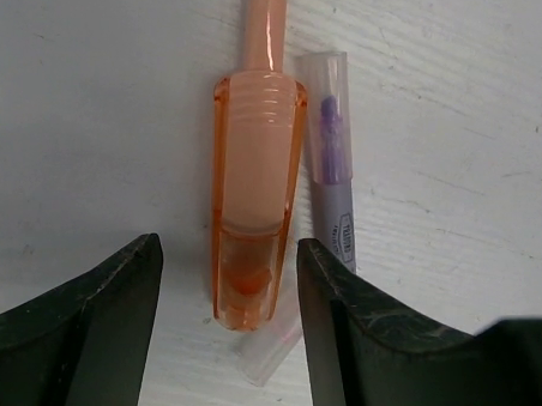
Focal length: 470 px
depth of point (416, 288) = 17.5 cm
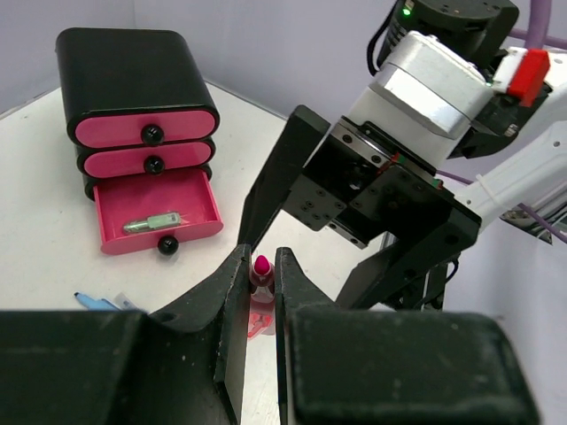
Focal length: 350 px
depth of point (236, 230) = 58.8 cm
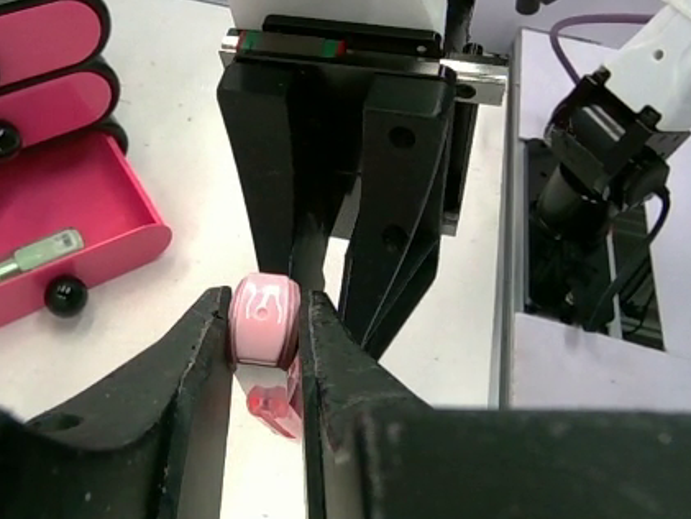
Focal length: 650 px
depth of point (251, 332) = 12.9 cm
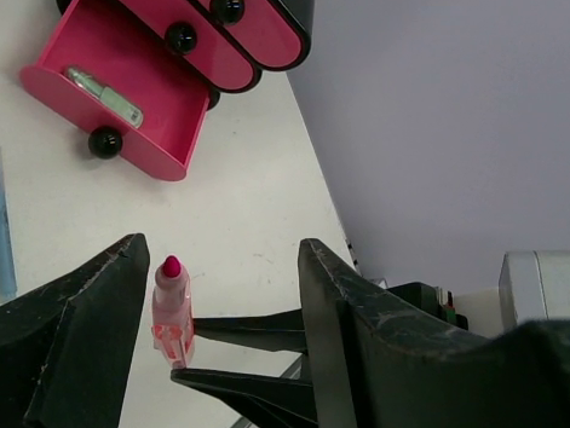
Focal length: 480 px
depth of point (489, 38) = 67.8 cm
